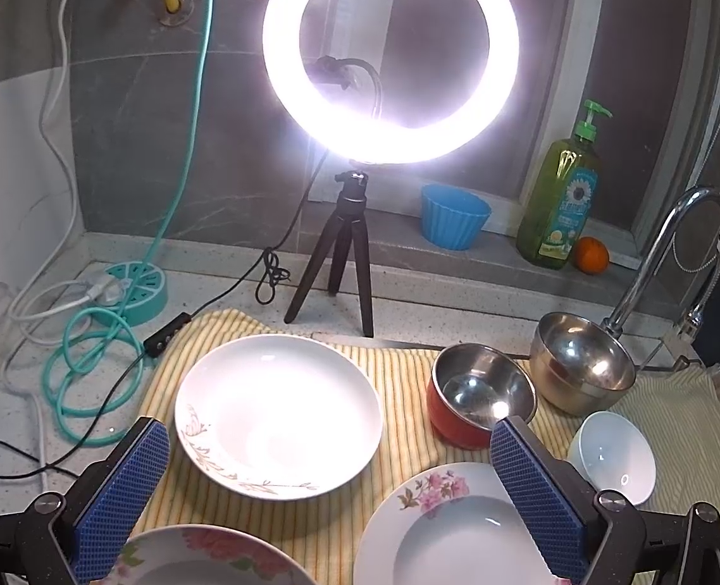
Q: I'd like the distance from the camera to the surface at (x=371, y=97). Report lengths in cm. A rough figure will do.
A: Maybe 37 cm.
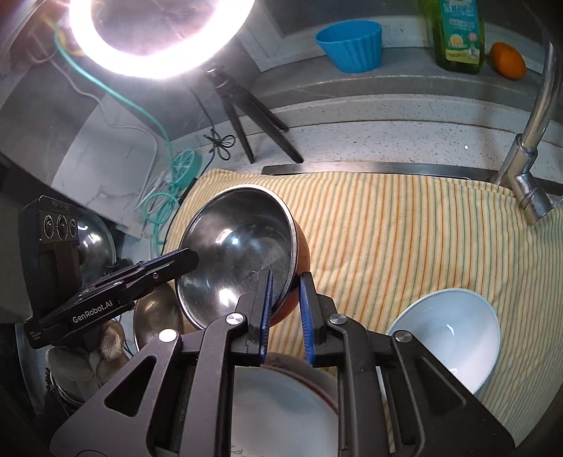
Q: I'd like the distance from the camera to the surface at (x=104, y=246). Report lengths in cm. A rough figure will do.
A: Maybe 53 cm.
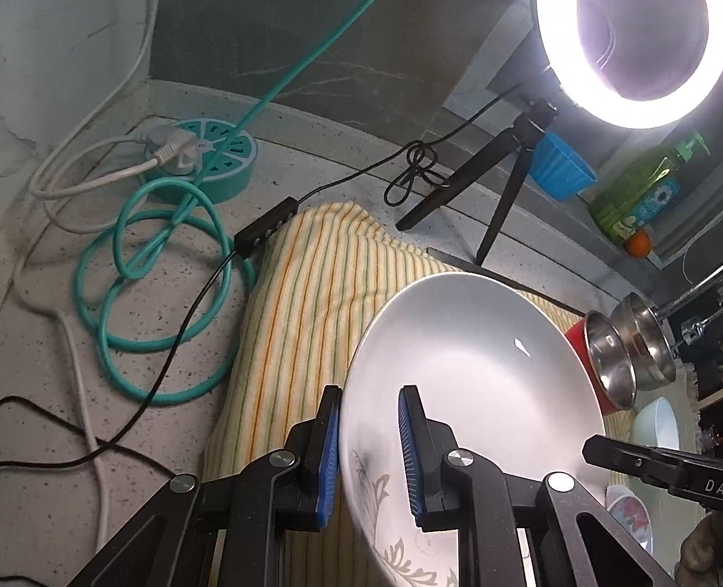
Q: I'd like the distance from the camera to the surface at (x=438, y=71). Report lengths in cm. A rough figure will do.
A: Maybe 30 cm.
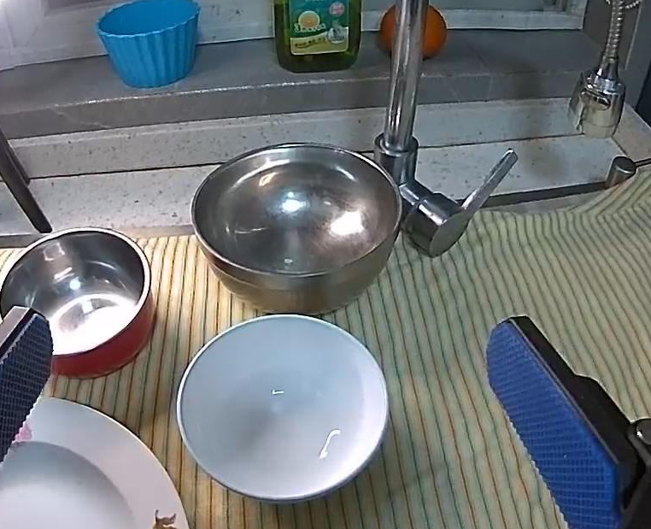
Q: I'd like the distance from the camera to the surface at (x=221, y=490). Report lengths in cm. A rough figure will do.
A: Maybe 29 cm.
